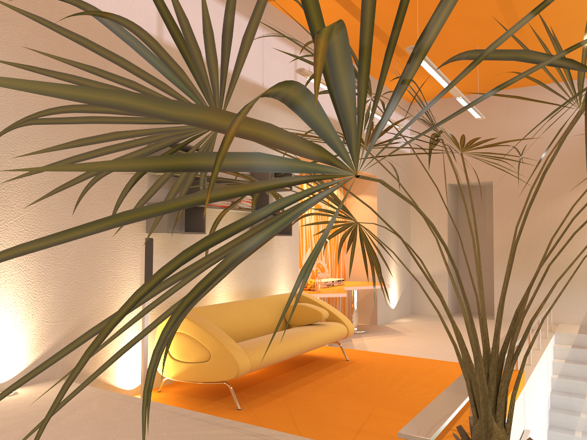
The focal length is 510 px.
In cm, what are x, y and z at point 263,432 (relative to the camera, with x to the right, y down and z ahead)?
(-16, 110, 264)

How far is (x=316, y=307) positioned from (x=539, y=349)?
3.51 m

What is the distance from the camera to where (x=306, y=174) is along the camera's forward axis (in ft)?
26.2

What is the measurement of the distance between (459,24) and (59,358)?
7071 millimetres

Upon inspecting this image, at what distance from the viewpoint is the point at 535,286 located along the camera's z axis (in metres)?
9.10

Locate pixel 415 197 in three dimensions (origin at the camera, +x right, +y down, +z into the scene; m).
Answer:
(2.48, -0.46, 10.32)

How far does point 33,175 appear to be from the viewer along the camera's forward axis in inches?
139

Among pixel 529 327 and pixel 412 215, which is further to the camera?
pixel 412 215

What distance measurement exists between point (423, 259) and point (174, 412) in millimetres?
7964

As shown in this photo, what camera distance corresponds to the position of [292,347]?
4.49m

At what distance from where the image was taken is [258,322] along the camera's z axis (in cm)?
509

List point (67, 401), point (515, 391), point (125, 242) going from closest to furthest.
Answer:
1. point (67, 401)
2. point (515, 391)
3. point (125, 242)

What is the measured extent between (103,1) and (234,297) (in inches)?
120

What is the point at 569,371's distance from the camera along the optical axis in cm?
757

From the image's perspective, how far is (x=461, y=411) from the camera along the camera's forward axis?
3895 millimetres

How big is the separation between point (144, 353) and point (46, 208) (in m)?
1.32

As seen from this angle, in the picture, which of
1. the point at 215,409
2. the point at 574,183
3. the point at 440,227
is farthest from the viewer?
the point at 440,227

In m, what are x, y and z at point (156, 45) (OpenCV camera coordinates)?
(-0.36, -0.45, 1.32)

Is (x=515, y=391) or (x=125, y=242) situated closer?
(x=515, y=391)

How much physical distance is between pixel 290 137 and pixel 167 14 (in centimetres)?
94

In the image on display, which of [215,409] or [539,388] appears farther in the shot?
[539,388]

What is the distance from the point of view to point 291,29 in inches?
257

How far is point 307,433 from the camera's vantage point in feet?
11.2
